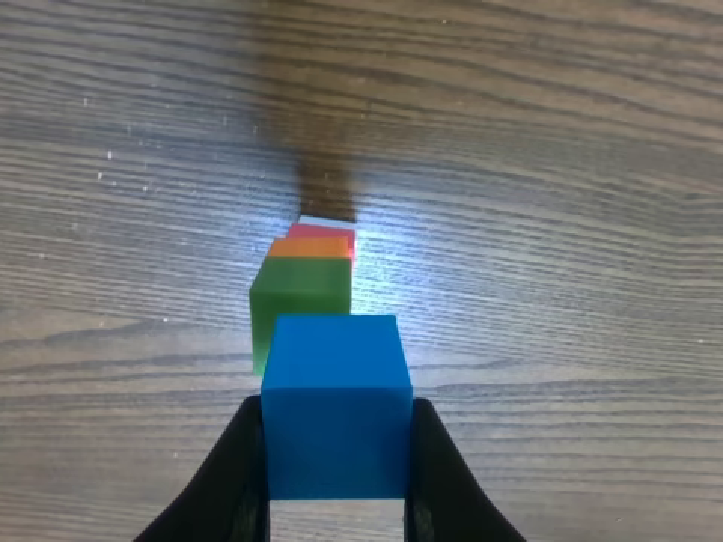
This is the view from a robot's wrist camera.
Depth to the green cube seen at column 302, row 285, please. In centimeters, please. 13.3 cm.
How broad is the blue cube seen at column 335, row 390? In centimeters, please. 2.6 cm.
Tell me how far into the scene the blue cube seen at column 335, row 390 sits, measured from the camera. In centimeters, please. 8.5 cm.
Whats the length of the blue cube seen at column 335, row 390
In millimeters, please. 36 mm.
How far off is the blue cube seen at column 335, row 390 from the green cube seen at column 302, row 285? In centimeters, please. 5.1 cm.
